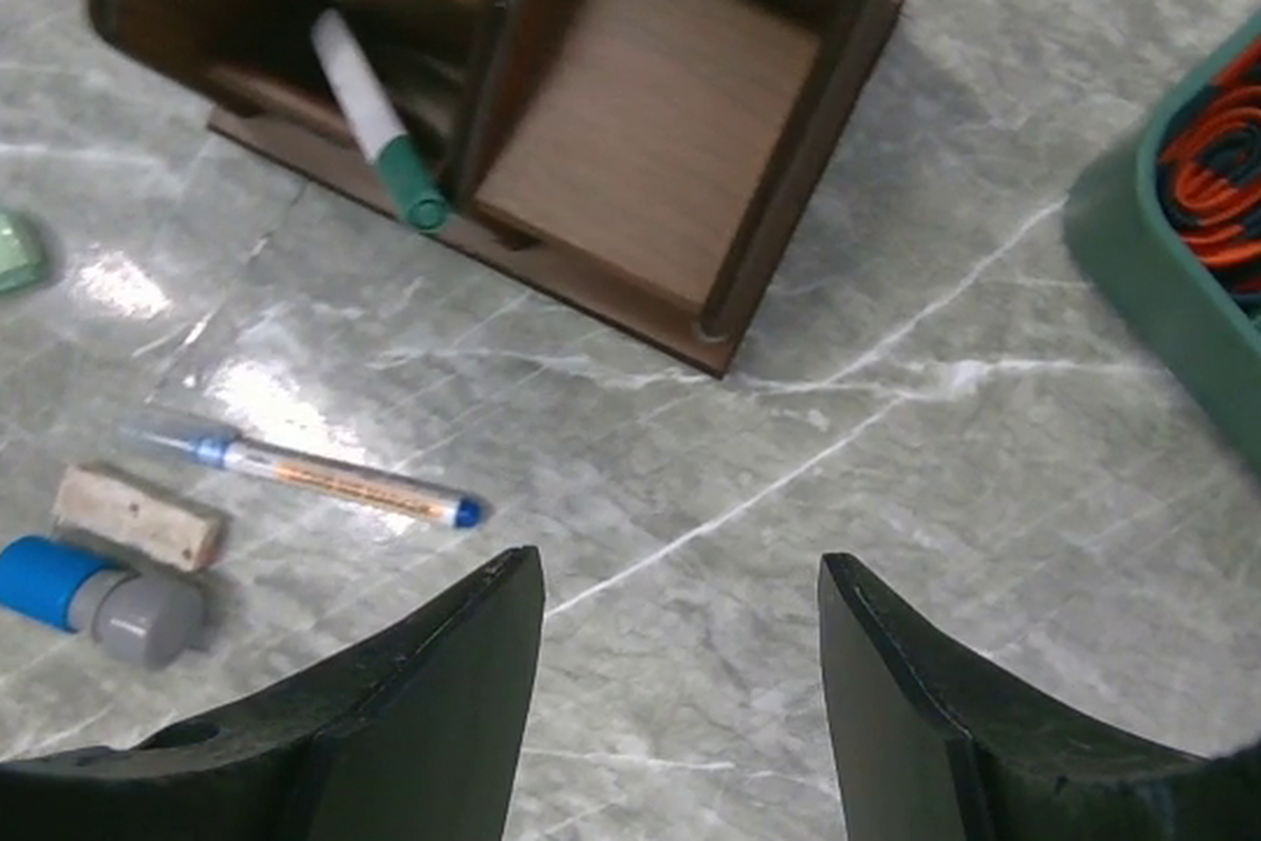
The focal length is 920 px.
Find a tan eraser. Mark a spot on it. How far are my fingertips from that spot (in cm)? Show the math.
Where the fingertips would meet: pixel (674, 571), depth ≈ 14.9 cm
Tan eraser: pixel (103, 502), depth ≈ 32.6 cm
Ahead = object depth − fingertip depth = 32.6 − 14.9 = 17.7 cm
Right of the fingertips ≈ -21.2 cm
Down from the fingertips ≈ -0.2 cm
Distance = √(ahead² + right² + down²) = √(17.7² + (-21.2)² + (-0.2)²) = 27.6 cm
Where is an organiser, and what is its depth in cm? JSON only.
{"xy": [630, 103], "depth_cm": 23.9}
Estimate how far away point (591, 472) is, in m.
0.336
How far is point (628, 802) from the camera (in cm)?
34.6
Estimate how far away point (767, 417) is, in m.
0.334
